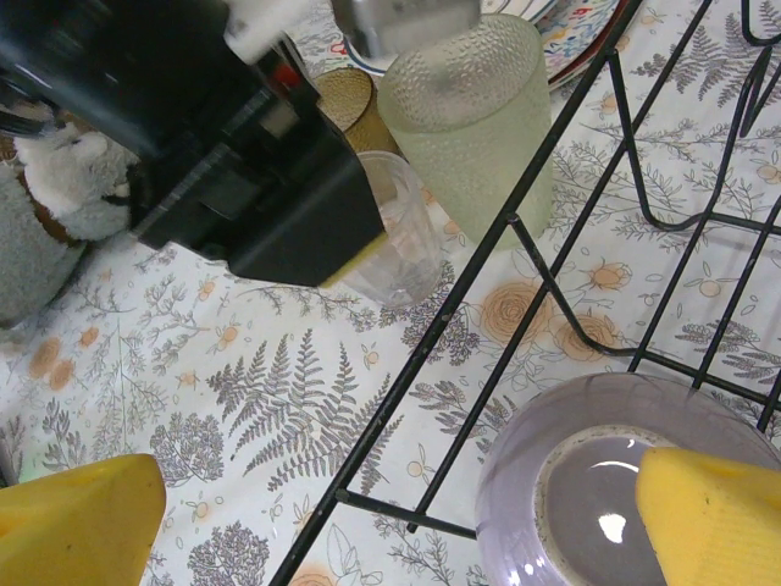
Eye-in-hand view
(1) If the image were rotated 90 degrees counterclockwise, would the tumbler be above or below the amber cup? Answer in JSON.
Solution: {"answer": "above"}
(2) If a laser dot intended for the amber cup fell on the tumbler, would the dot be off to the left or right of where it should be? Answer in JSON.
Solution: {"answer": "right"}
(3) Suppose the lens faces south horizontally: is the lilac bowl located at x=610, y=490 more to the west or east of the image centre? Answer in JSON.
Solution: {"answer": "west"}
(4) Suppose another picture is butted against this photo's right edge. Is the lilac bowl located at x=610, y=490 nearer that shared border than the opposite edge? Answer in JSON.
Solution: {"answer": "yes"}
